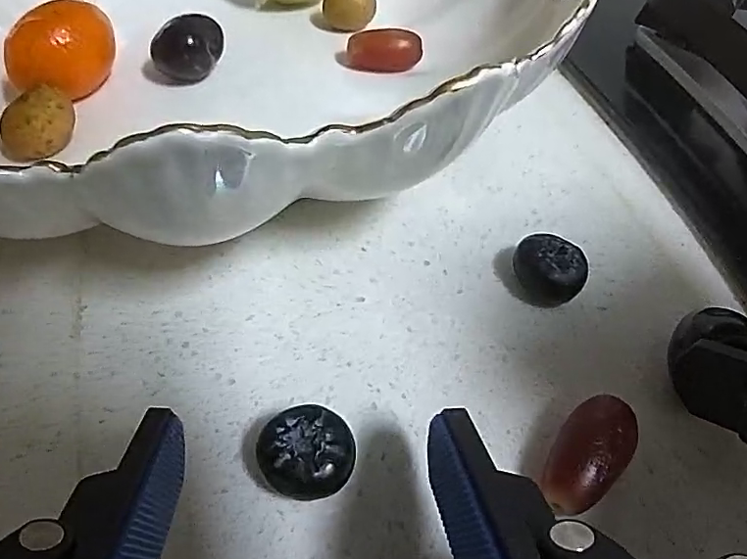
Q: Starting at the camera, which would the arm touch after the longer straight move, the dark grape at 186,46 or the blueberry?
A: The dark grape.
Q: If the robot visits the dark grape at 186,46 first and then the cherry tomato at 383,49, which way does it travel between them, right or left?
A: Right.
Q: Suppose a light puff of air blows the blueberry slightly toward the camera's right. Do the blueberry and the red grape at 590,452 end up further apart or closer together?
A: Closer together.
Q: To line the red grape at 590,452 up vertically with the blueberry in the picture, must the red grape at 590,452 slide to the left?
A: Yes.
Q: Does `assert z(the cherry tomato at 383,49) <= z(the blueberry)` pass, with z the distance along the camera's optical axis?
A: No.
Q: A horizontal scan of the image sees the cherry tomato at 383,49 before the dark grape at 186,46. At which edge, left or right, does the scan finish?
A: Left.
